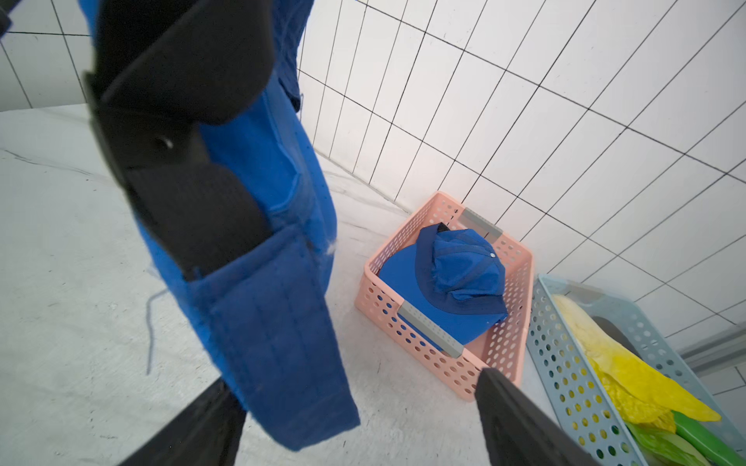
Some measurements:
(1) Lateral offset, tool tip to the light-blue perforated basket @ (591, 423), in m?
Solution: Right 0.279 meters
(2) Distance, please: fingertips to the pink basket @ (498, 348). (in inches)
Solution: 13.5 inches
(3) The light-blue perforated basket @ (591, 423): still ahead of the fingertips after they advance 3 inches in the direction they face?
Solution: Yes
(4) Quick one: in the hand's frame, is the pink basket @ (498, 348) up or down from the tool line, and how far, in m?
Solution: Down 0.208 meters
